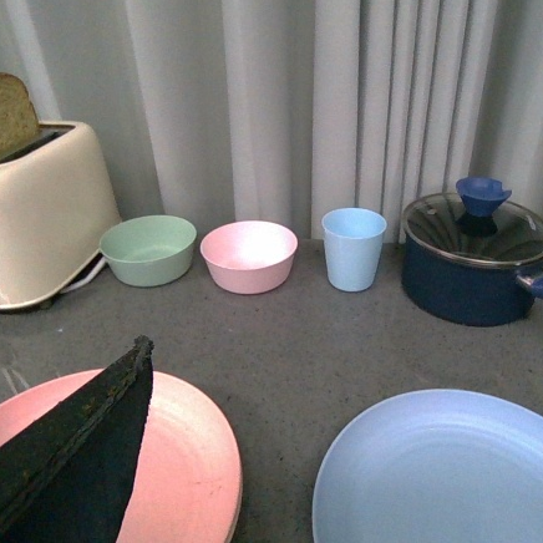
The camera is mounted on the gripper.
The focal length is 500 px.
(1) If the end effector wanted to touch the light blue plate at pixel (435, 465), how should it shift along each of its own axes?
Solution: Right 8.8 cm, down 27.1 cm, forward 17.6 cm
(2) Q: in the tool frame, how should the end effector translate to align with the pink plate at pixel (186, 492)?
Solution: Left 10.1 cm, down 26.3 cm
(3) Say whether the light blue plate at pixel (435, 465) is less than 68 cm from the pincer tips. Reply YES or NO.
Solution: YES
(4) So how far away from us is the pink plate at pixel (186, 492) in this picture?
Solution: Roughly 35.9 cm
